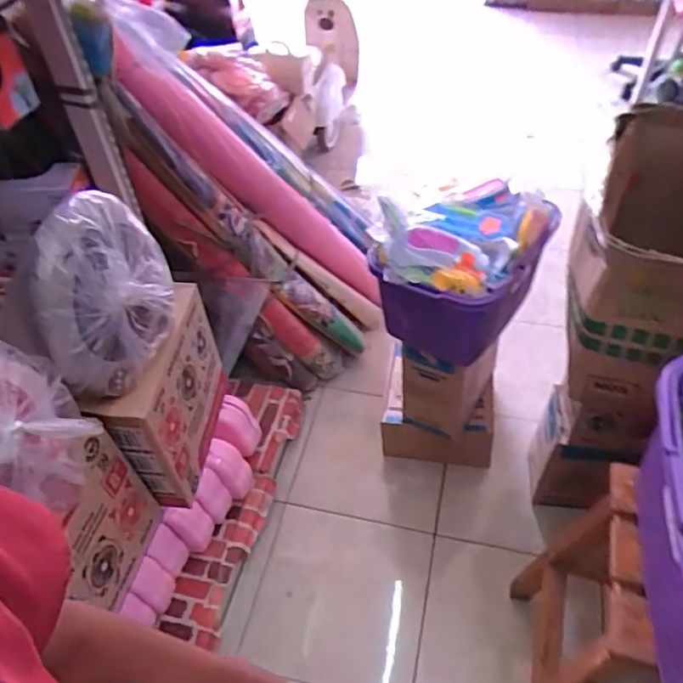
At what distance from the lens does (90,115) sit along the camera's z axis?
1.163 m

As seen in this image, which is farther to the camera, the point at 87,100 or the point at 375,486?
the point at 375,486

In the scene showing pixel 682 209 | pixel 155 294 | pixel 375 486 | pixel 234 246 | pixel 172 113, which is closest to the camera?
pixel 155 294

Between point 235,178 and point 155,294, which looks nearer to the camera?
point 155,294

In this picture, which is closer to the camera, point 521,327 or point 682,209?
point 682,209

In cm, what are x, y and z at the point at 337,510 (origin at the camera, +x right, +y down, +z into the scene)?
(-1.0, 44.0, 154.3)

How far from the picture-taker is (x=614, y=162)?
40.51 inches

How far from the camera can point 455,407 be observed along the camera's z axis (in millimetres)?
1357

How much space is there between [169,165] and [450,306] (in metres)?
0.690

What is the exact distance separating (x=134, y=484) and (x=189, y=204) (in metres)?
0.688

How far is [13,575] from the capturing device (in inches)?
12.93

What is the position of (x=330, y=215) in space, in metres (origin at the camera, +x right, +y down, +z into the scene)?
(-0.032, -0.385, 1.811)

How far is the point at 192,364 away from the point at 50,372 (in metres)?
0.273

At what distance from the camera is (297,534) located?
1.499 metres

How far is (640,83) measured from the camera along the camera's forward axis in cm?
245.8

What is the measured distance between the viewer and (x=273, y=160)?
1610 mm

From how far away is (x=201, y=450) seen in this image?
105.0 centimetres

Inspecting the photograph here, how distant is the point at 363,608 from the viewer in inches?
55.08

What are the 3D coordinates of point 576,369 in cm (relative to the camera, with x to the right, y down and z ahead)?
(39.7, 4.7, 100.5)

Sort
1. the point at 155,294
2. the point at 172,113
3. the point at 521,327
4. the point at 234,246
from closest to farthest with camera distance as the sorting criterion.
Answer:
the point at 155,294, the point at 172,113, the point at 234,246, the point at 521,327

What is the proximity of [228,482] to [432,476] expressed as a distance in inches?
21.15

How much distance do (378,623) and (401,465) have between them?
411 millimetres

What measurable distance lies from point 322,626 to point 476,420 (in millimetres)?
614
